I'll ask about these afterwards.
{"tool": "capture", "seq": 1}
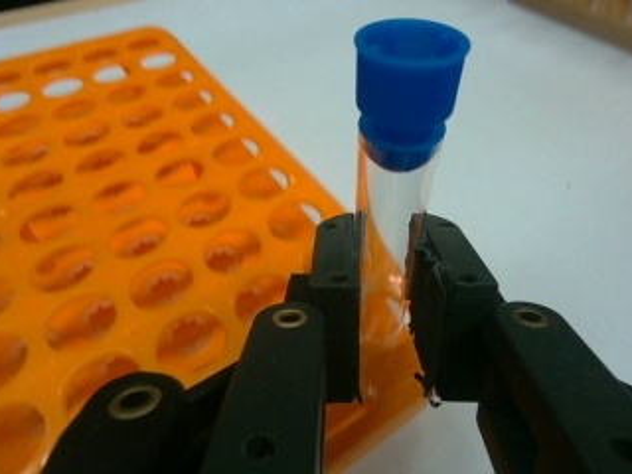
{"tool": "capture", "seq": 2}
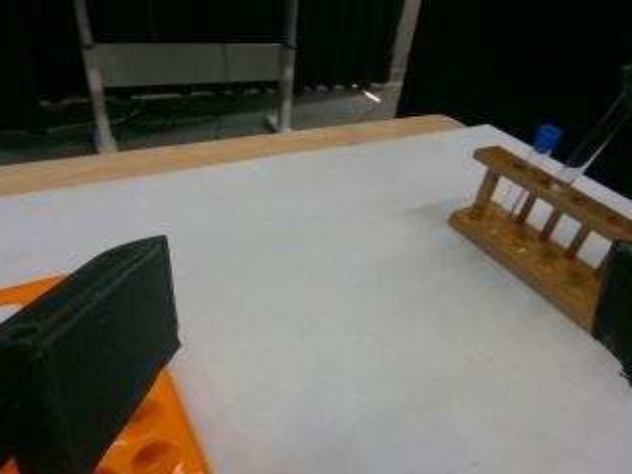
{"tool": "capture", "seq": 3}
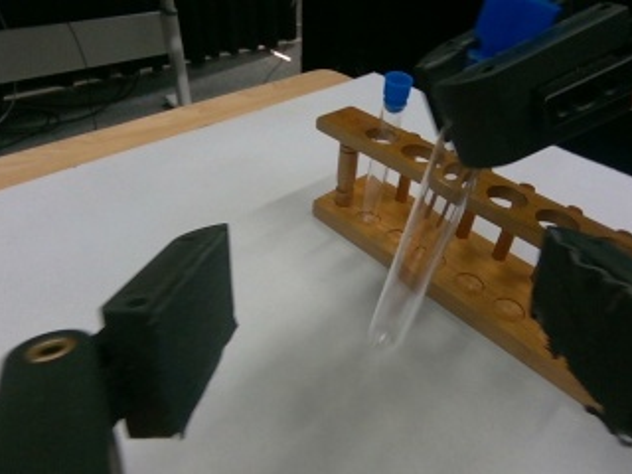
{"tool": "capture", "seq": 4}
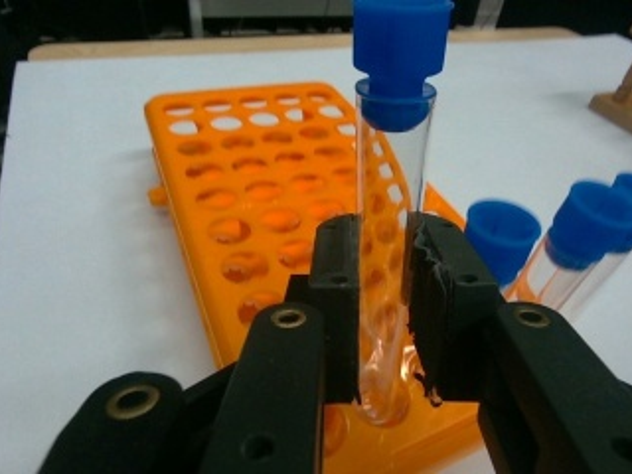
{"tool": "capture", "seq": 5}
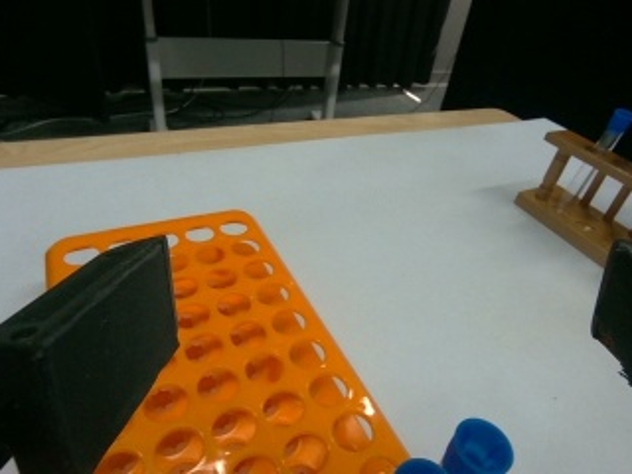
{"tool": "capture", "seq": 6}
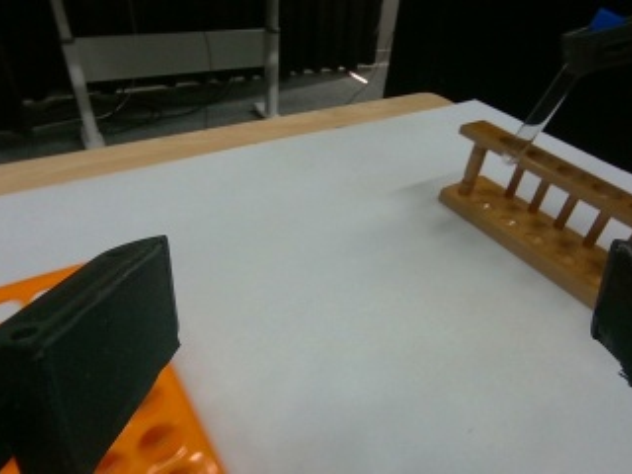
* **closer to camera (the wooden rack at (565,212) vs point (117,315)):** point (117,315)
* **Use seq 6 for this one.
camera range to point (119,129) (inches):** 71
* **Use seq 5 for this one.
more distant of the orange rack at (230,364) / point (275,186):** point (275,186)
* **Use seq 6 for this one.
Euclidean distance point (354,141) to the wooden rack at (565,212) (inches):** 10
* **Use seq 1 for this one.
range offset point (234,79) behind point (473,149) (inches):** 2
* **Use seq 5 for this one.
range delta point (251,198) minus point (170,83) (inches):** -68
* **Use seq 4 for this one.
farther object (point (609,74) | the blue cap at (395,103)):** point (609,74)
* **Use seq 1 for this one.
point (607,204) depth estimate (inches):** 8
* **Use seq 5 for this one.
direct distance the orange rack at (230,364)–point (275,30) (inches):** 86
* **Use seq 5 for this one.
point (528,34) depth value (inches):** 49
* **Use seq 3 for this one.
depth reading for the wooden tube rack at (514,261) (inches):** 12
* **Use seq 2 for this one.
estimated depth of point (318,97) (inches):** 97
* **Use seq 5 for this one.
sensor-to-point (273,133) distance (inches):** 23
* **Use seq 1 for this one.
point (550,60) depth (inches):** 12
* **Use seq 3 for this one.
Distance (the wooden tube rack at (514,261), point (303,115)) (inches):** 12
